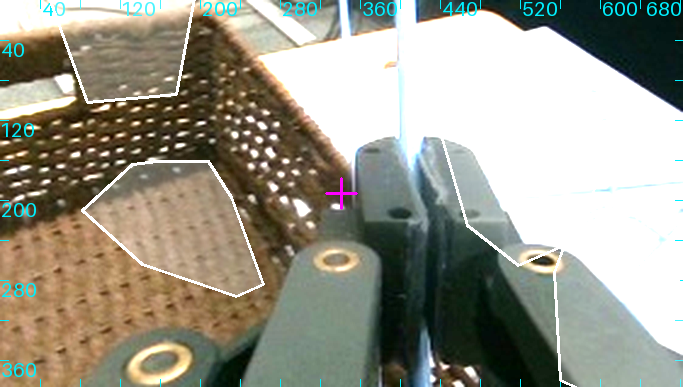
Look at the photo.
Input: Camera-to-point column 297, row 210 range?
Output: About 0.323 m
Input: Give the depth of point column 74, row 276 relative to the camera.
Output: About 0.323 m
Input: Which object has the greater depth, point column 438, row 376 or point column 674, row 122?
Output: Point column 674, row 122
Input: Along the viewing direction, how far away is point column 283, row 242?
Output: About 0.350 m
